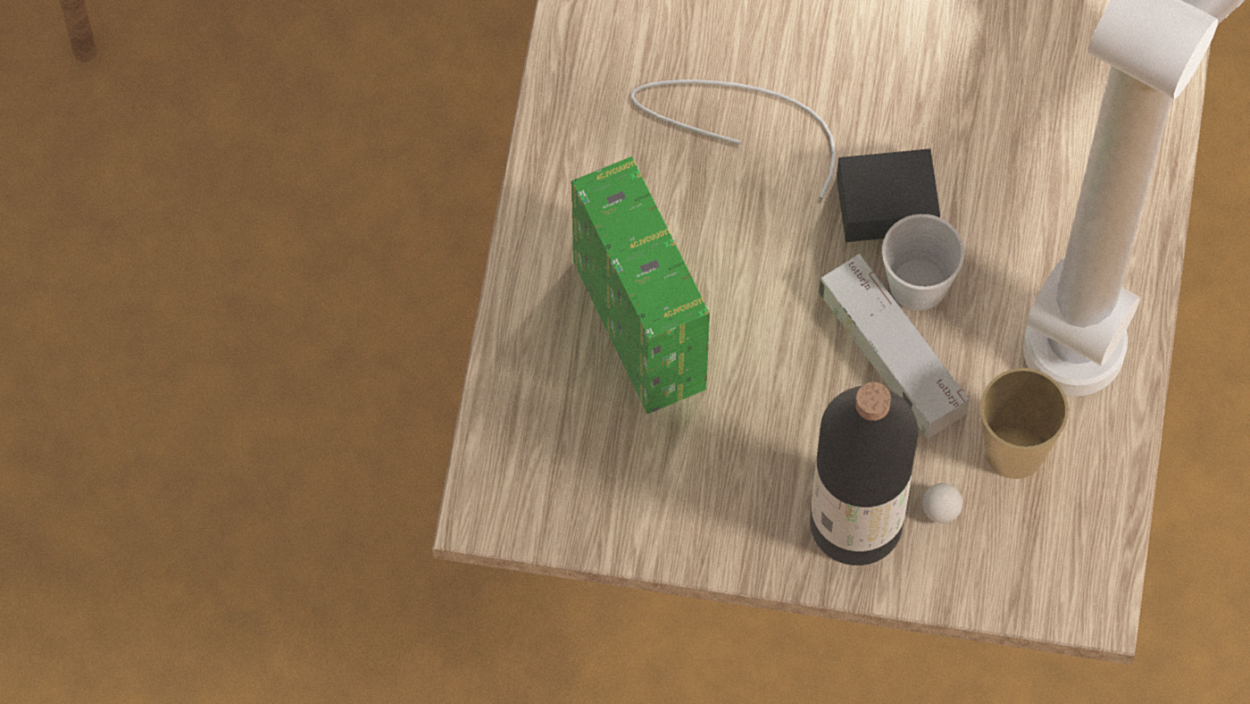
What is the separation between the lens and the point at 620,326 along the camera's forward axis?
415.0 cm

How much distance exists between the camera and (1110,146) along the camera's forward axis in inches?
148.25

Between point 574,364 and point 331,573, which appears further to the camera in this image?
point 331,573

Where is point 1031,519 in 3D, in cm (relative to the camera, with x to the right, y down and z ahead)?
(38.3, 15.8, 416.0)

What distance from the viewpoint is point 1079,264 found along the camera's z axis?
13.094 feet

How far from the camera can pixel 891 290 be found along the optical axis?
423.7cm

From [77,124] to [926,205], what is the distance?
1.30 metres

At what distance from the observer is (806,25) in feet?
14.30

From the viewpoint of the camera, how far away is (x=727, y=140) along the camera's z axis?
4.31m

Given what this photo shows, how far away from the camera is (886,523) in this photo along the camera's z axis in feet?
13.30

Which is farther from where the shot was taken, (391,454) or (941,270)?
(391,454)

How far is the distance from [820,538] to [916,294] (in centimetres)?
25.4

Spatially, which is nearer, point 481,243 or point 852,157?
point 852,157

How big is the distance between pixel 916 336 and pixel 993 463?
0.14 meters

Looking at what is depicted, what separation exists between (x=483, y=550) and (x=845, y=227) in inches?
18.67

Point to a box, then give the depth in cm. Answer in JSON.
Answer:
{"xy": [893, 345], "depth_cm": 418.7}

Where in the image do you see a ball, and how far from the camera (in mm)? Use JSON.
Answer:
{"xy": [942, 503], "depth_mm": 4128}

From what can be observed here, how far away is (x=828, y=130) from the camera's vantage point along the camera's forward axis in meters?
4.31

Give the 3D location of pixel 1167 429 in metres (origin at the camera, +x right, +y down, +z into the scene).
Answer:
(0.613, 0.087, 4.989)
